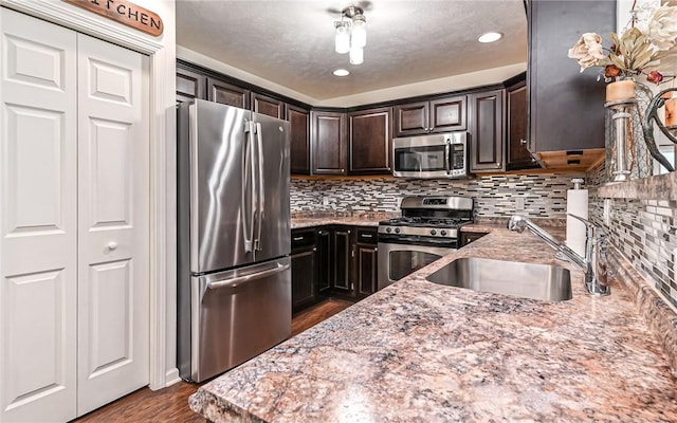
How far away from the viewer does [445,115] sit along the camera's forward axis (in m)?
3.51

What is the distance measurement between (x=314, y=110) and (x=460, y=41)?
1.69m

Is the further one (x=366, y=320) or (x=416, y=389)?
(x=366, y=320)

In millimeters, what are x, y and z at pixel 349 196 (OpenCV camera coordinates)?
(141, -194, 4523)

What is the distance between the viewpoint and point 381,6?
91.5 inches

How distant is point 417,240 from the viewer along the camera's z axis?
131 inches

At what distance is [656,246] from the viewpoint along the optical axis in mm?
802

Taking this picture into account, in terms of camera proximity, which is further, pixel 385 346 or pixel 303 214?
pixel 303 214

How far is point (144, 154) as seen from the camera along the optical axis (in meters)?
2.07

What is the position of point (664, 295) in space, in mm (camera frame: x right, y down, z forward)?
(679, 175, 743)

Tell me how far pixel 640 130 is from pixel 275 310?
2299 mm

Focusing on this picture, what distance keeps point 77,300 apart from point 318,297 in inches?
86.1

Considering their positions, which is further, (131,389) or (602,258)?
(131,389)

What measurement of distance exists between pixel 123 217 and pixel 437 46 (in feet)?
8.62

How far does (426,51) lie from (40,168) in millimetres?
2805

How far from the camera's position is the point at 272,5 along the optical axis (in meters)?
2.33

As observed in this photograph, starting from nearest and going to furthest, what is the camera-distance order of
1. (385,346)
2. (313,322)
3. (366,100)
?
1. (385,346)
2. (313,322)
3. (366,100)

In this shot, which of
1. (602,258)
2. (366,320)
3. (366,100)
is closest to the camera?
(366,320)

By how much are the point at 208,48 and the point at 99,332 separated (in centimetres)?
232

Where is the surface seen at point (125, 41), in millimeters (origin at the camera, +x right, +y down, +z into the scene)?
(-1147, -914, 1921)

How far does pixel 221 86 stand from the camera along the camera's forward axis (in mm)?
2980

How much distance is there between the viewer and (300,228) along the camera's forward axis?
10.9ft

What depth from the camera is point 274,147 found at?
2.58 meters
